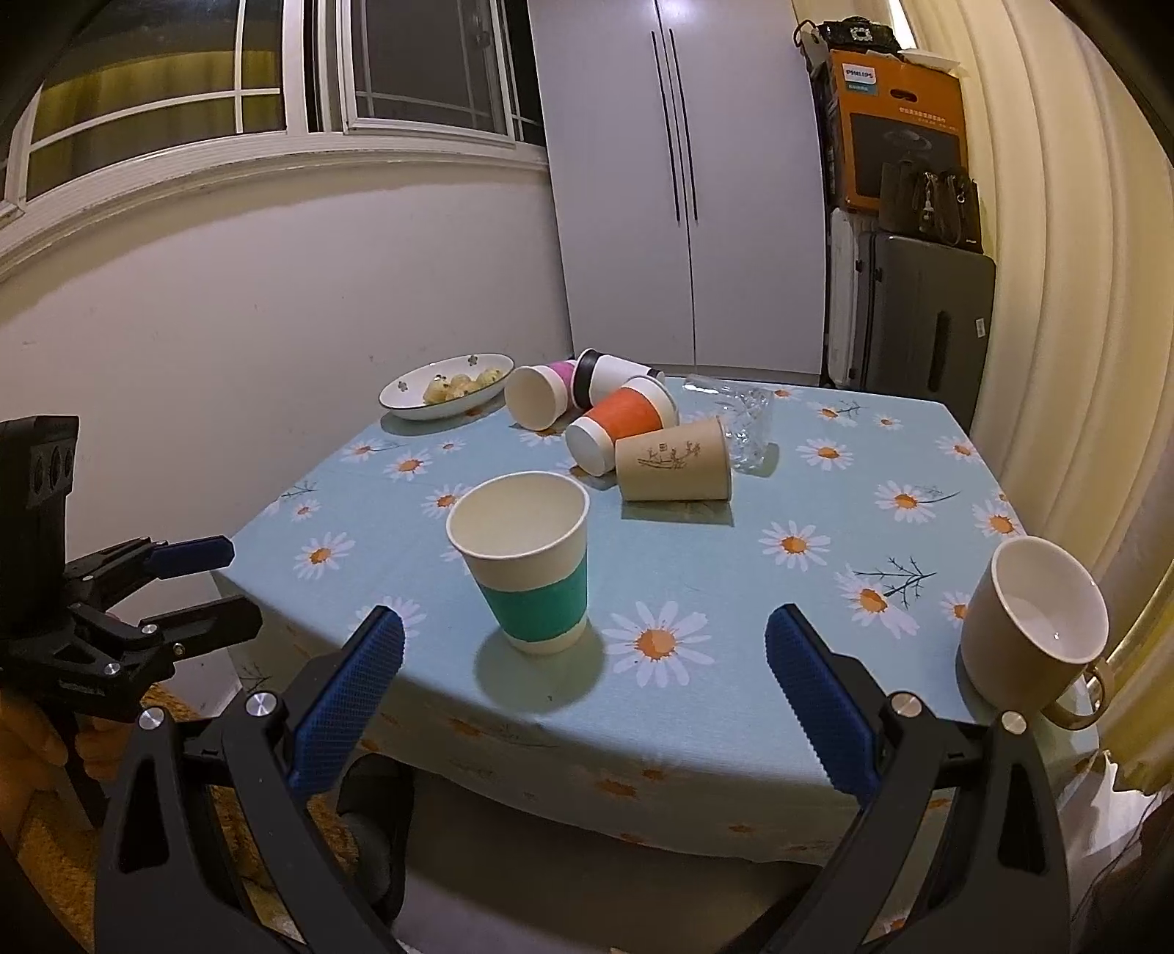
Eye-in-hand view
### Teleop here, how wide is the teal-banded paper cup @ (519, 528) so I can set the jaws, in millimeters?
61 mm

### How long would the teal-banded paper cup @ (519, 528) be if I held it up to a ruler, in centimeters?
10.2 cm

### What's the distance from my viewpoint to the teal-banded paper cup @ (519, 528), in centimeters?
26.1 cm

